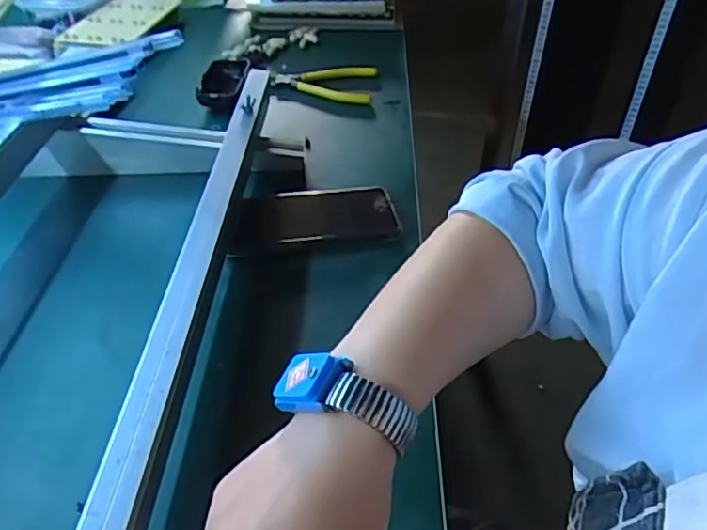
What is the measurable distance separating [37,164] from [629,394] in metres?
0.580

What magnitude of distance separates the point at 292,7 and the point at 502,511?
34.97 inches

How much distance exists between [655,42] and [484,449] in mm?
765

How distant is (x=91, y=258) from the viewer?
0.540 meters

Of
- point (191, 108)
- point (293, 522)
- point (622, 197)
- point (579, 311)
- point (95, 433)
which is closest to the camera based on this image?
point (293, 522)

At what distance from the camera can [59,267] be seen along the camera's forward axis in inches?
20.73

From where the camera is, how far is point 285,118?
71.3 centimetres

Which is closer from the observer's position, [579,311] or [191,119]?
[579,311]

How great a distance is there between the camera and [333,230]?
52.4cm

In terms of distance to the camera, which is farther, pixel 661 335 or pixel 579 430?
pixel 579 430

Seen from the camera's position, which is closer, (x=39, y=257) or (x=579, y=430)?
(x=579, y=430)

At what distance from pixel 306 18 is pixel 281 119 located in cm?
30.5

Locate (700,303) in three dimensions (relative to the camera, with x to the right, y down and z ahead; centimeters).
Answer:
(14.4, 1.6, 24.2)

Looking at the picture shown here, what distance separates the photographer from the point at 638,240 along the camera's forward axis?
0.903 ft

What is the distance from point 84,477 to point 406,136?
19.49 inches

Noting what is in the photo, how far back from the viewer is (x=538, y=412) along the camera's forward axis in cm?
100.7

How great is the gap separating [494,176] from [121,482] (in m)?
0.268

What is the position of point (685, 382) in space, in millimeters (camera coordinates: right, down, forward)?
(145, 51, 254)

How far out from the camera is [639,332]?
0.888 ft

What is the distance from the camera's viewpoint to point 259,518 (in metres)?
0.242

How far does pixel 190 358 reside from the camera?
0.376m

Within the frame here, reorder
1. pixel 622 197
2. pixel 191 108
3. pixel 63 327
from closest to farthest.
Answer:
pixel 622 197 < pixel 63 327 < pixel 191 108

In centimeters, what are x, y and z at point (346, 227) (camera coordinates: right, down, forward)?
(-0.6, -3.4, 53.0)
